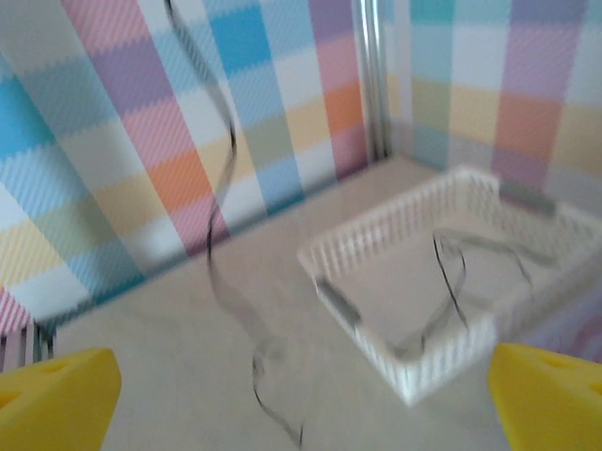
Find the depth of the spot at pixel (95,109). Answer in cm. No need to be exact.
about 51 centimetres
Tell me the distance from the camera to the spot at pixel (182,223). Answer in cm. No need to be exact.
about 66 centimetres
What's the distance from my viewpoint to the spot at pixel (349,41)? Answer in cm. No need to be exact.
about 68 centimetres
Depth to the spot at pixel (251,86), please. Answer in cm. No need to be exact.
about 62 centimetres
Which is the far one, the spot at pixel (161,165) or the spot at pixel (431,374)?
the spot at pixel (161,165)
